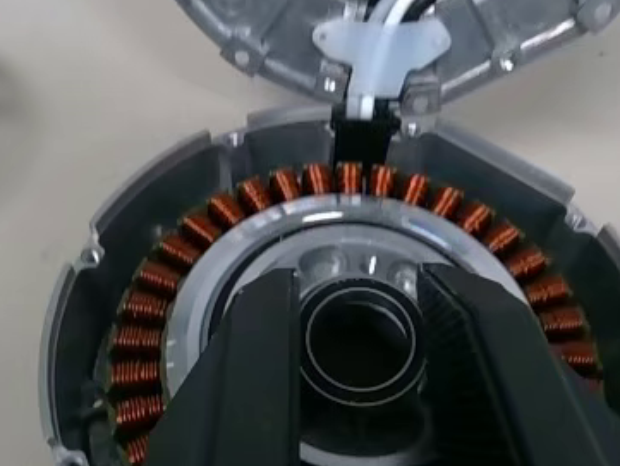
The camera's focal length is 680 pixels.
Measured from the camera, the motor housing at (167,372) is 10 cm away.
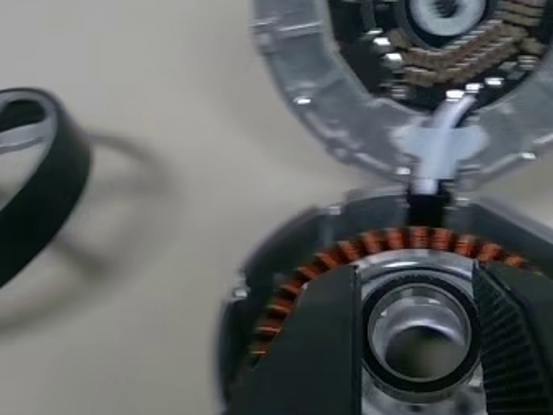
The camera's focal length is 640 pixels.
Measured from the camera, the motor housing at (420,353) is 14 cm away.
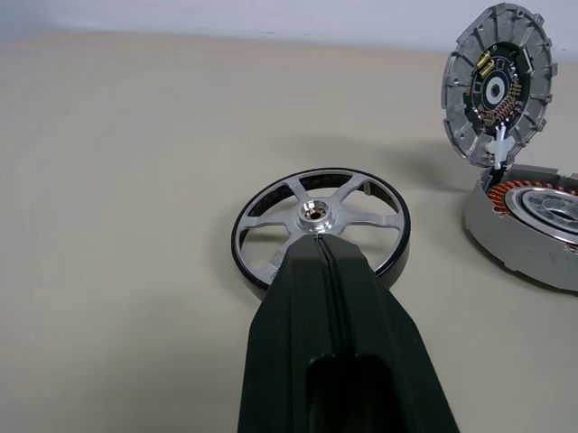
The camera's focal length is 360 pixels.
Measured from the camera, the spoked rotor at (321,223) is 15 cm away.
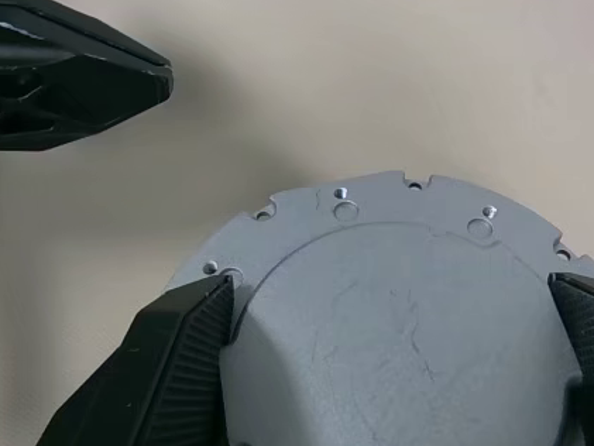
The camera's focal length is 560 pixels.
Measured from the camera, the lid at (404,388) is 8 cm away.
